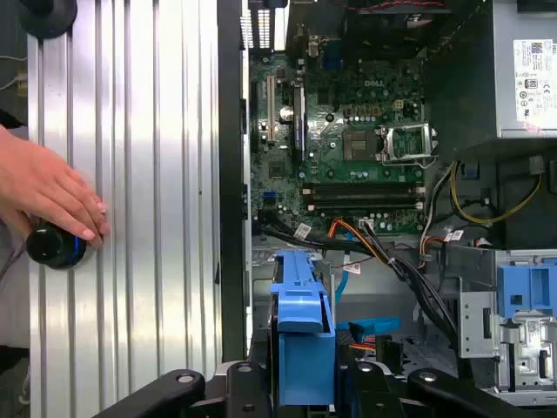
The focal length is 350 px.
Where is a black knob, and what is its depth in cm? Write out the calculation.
Position in the image: (53, 246)
Edge pixels: (46, 265), (64, 231)
Apparent size = √((64 - 46)² + (265 - 231)²) = 38 px
Actual size ≈ 4.7 cm
Depth = focal length × actual size / apparent size = 350 × 4.7 / 38 = 43.3 cm
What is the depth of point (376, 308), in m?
0.475
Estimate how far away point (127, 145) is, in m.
0.476
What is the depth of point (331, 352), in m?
0.130
